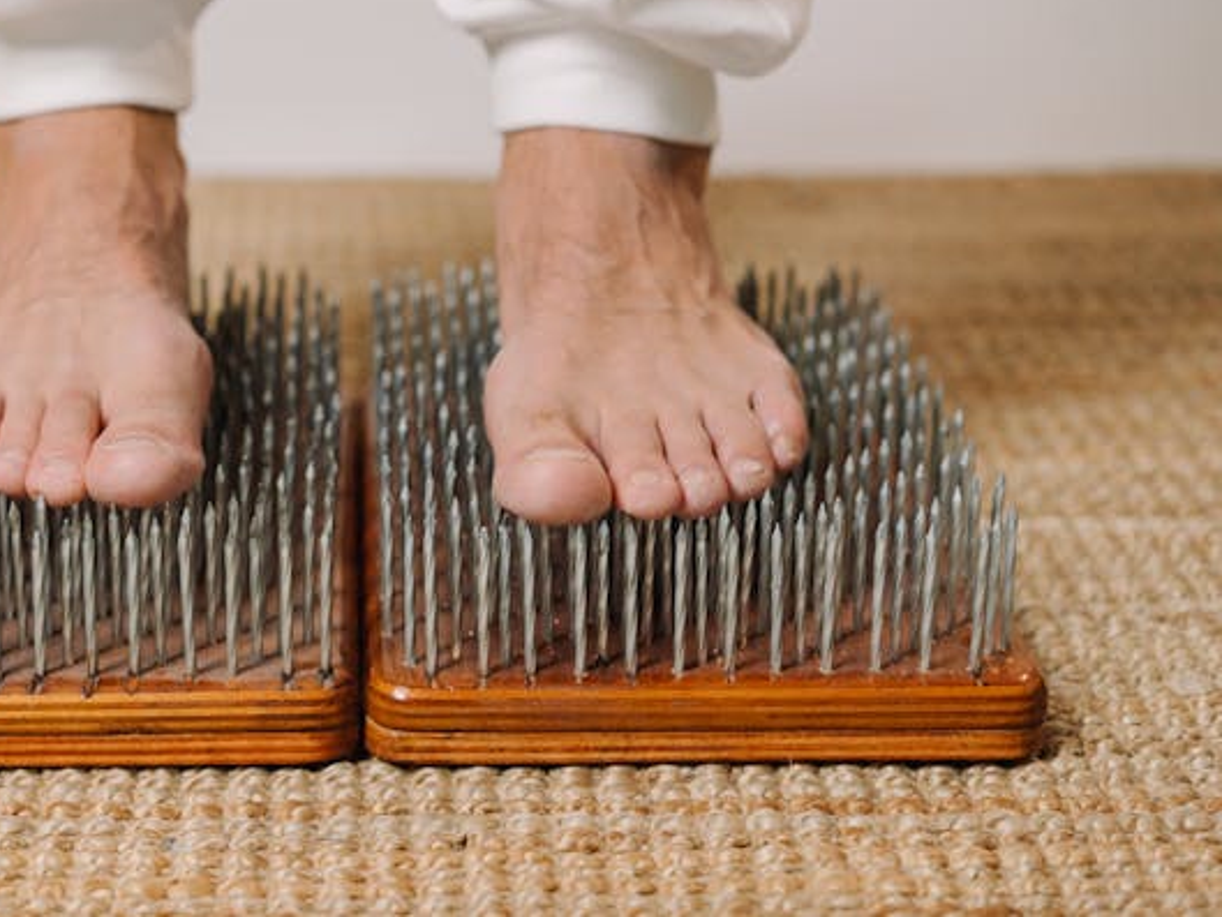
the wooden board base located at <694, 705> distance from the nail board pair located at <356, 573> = 5.2 inches
